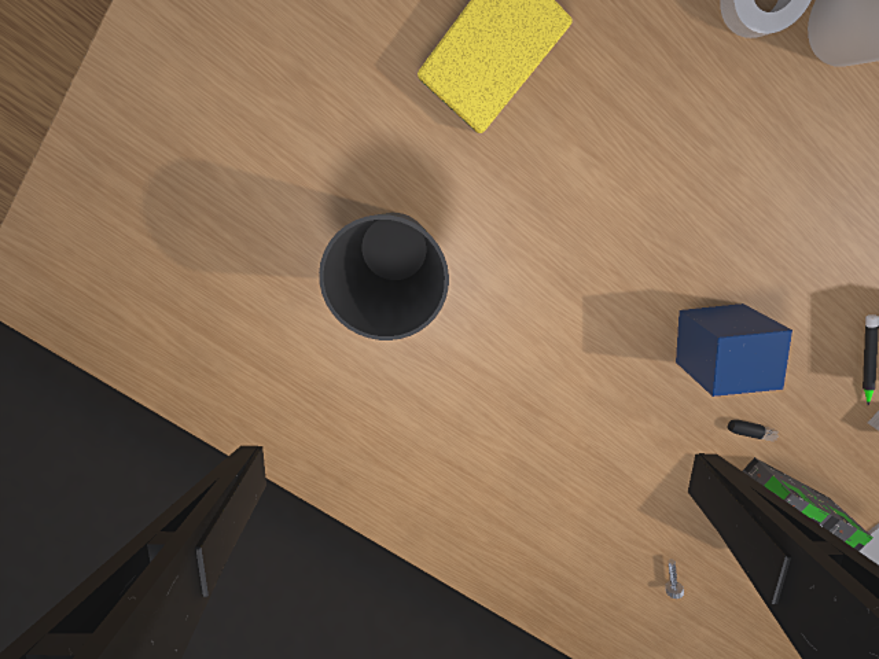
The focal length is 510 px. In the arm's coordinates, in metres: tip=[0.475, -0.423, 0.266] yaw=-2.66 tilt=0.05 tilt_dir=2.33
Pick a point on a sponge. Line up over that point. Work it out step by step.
Sponge: pixel (492, 55)
Going straight down, the gripper lands at: (441, 215)
Gap right in the image ≈ 0.033 m
Gap up in the image ≈ 0.120 m
Image right, in the arm's axes = (cos(yaw), sin(yaw)) = (cos(-2.66), sin(-2.66)) = (-0.886, -0.463)
Image up, in the arm's axes = (-sin(yaw), cos(yaw)) = (0.463, -0.886)
Move = gap right · image right + gap up · image up = 0.033 · (-0.886, -0.463) + 0.120 · (0.463, -0.886) = (0.026, -0.122) m
New position = tip + move = (0.475, -0.423) + (0.026, -0.122) = (0.501, -0.545) m
Length of the move = √(0.026² + (-0.122)²) = 0.125 m
Already lined up (within 0.02 m)? 0.125 ≥ 0.02, so no
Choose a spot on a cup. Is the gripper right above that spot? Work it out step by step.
Cup: pixel (383, 276)
Going straight down, the gripper lands at: (441, 215)
Gap right in the image ≈ -0.051 m
Gap up in the image ≈ -0.054 m
Image right, in the arm's axes = (cos(yaw), sin(yaw)) = (cos(-2.66), sin(-2.66)) = (-0.886, -0.463)
Image up, in the arm's axes = (-sin(yaw), cos(yaw)) = (0.463, -0.886)
Move = gap right · image right + gap up · image up = -0.051 · (-0.886, -0.463) + (-0.054) · (0.463, -0.886) = (0.020, 0.071) m
New position = tip + move = (0.475, -0.423) + (0.020, 0.071) = (0.495, -0.352) m
Length of the move = √(0.020² + 0.071²) = 0.074 m
Lined up (within 0.02 m)? 0.074 ≥ 0.02, so no
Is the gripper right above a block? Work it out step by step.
Block: pixel (732, 349)
Going straight down, the gripper lands at: (441, 215)
Gap right in the image ≈ 0.236 m
Gap up in the image ≈ -0.092 m
Image right, in the arm's axes = (cos(yaw), sin(yaw)) = (cos(-2.66), sin(-2.66)) = (-0.886, -0.463)
Image up, in the arm's axes = (-sin(yaw), cos(yaw)) = (0.463, -0.886)
Move = gap right · image right + gap up · image up = 0.236 · (-0.886, -0.463) + (-0.092) · (0.463, -0.886) = (-0.252, -0.028) m
New position = tip + move = (0.475, -0.423) + (-0.252, -0.028) = (0.223, -0.451) m
Length of the move = √((-0.252)² + (-0.028)²) = 0.254 m
Lined up (within 0.02 m)? 0.254 ≥ 0.02, so no
